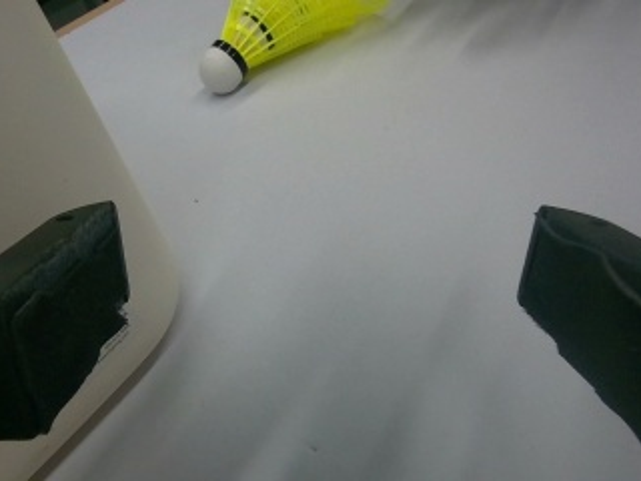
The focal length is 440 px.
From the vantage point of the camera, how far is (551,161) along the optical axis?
18.7 cm

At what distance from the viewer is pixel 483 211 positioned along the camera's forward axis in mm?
174

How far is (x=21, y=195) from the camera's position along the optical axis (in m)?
0.102

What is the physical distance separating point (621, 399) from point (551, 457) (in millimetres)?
52

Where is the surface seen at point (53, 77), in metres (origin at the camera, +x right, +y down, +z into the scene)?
(-0.068, -0.042, 0.106)

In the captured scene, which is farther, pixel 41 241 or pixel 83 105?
pixel 83 105

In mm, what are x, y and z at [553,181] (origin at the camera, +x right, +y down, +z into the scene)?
(93, -24, 179)

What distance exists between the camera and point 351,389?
0.133 metres

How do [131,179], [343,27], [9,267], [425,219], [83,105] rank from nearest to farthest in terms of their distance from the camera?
[9,267] → [83,105] → [131,179] → [425,219] → [343,27]

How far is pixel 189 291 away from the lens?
0.168 m

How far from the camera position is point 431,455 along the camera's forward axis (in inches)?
4.66

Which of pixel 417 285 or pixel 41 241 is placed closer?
pixel 41 241

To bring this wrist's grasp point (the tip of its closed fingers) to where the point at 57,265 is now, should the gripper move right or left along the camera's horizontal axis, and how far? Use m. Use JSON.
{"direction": "left", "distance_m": 0.041}

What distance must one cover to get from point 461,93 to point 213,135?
0.442 feet

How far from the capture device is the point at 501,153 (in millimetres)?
194

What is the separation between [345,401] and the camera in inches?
5.16

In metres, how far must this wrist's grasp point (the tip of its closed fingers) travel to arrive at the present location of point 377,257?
0.064

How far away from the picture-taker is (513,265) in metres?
0.155

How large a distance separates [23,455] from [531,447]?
131 mm

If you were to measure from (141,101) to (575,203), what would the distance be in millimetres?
256

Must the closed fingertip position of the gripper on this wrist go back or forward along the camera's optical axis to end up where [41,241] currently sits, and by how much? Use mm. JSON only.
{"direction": "back", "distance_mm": 36}

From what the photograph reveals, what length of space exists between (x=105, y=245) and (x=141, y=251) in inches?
2.32

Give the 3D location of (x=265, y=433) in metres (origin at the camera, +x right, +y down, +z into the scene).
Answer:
(-0.016, 0.057, 0.128)

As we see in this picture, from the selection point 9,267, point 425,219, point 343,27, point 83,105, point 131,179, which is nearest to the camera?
point 9,267

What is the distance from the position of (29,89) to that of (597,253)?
0.411 feet

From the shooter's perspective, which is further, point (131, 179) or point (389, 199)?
point (389, 199)

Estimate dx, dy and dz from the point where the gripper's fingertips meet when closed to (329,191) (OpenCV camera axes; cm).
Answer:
(0.6, -1.7, 8.7)
